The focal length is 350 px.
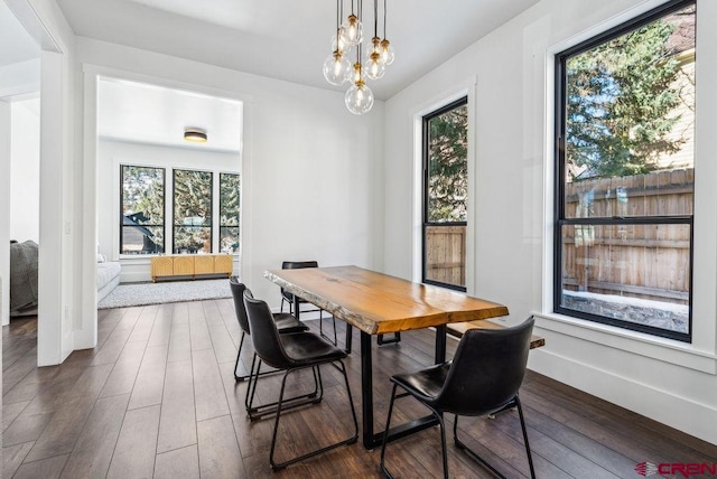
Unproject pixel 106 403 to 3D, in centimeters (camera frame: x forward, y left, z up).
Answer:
(228, 163, -107)

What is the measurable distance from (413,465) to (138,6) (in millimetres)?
3801

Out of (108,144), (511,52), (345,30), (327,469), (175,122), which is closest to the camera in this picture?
(327,469)

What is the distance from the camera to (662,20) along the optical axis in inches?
86.9

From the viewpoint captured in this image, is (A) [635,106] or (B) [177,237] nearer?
(A) [635,106]

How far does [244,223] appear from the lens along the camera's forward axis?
13.2 feet

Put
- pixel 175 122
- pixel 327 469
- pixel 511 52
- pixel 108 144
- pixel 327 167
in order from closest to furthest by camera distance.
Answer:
pixel 327 469
pixel 511 52
pixel 327 167
pixel 175 122
pixel 108 144

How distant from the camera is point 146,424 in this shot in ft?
6.73

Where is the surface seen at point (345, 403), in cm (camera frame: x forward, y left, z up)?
(232, 9, -109)

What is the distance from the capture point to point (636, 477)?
1.66 meters

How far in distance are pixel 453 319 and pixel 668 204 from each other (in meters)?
1.65

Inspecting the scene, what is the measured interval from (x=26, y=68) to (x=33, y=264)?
7.60 ft

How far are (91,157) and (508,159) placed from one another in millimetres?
3822

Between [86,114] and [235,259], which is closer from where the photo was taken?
[86,114]

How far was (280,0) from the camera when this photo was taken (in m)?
2.75

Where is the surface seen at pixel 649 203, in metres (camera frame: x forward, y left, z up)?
(2.25, -1.86, 0.23)

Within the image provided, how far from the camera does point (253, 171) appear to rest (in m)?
4.06

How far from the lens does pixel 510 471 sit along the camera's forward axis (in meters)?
1.69

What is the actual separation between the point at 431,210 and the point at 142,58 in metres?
3.47

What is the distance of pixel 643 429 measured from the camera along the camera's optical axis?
6.69 ft

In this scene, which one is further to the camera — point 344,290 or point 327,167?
point 327,167

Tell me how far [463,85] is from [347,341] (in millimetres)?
2761

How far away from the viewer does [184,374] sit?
274 centimetres
